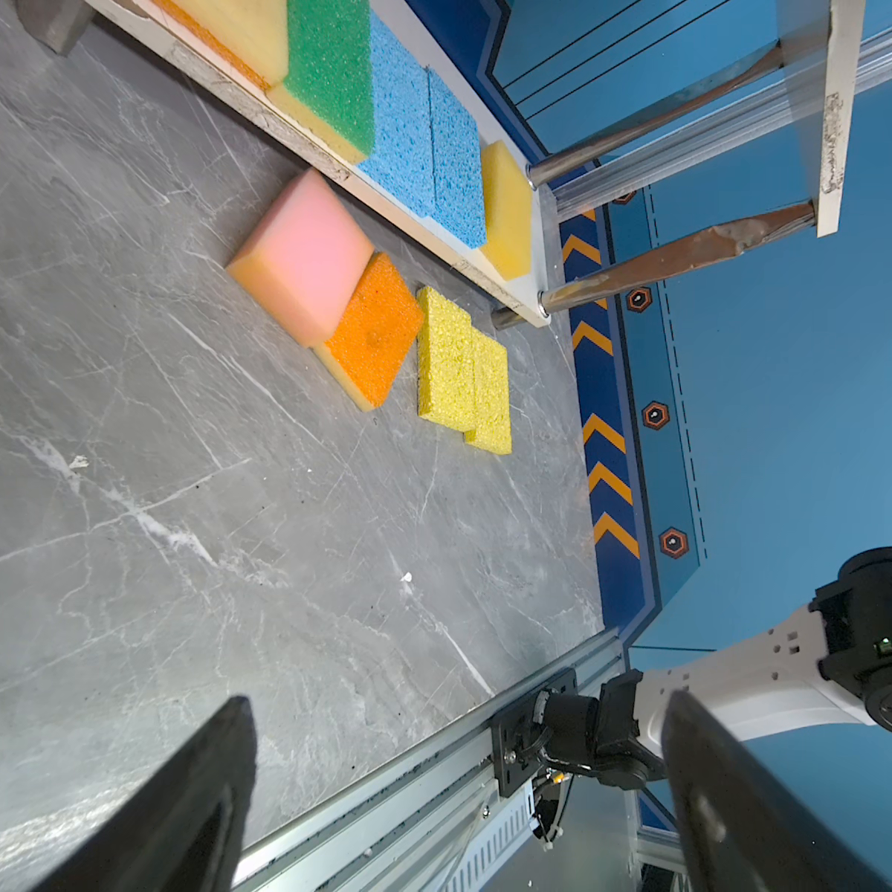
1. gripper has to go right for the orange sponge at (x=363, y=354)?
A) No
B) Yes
A)
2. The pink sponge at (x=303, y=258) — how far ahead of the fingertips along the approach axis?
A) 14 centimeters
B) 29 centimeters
B)
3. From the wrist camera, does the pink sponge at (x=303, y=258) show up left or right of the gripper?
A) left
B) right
A)
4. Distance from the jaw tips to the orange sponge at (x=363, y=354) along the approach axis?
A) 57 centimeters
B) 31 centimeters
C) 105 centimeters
B)
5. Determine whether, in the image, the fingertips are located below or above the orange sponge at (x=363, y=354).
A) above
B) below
B)
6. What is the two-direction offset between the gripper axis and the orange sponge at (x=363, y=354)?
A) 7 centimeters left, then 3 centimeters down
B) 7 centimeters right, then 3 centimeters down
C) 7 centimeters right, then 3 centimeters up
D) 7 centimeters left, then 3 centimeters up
A)
